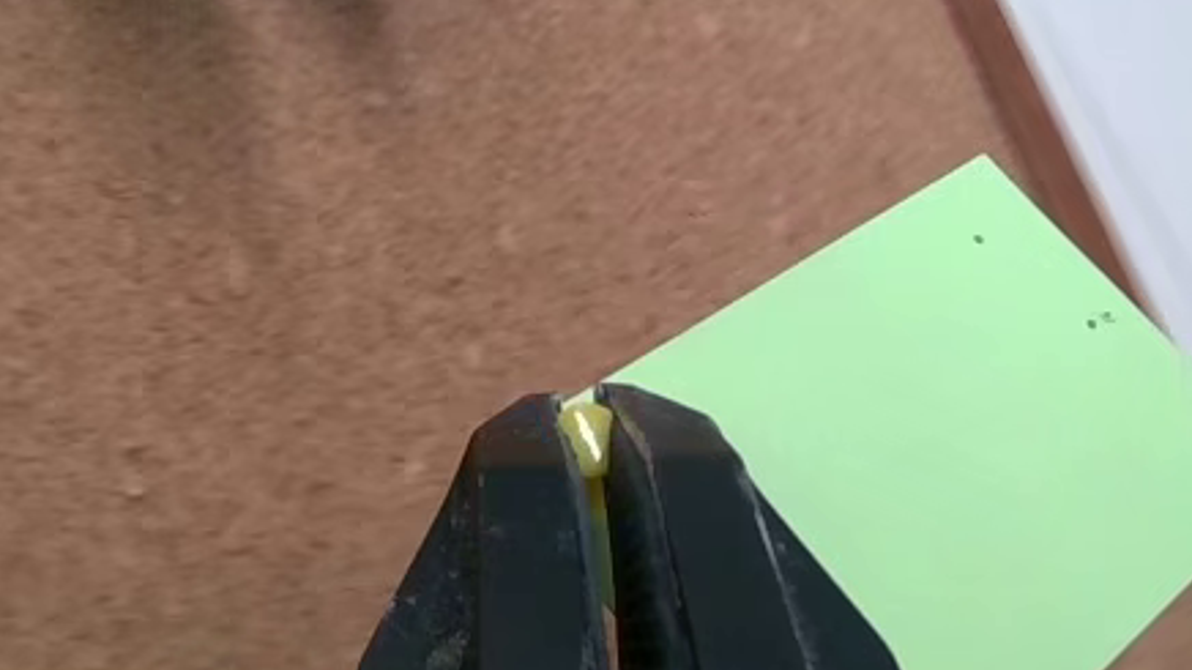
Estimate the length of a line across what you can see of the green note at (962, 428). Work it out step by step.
Actual size ≈ 5.2 cm
Opposite edges: (820, 252), (1133, 638)
Size in pixels = √((1133 - 820)² + (638 - 252)²) = 497 px
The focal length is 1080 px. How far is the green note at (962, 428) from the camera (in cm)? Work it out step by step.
Distance from the camera = focal length · actual size / size in pixels = 1080 · 5.2 / 497 = 11.3 cm
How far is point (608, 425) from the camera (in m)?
0.095
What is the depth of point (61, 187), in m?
0.168
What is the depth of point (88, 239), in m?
0.165
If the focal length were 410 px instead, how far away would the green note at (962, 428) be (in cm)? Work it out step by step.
Distance from the camera = focal length · actual size / size in pixels = 410 · 5.2 / 497 = 4.3 cm
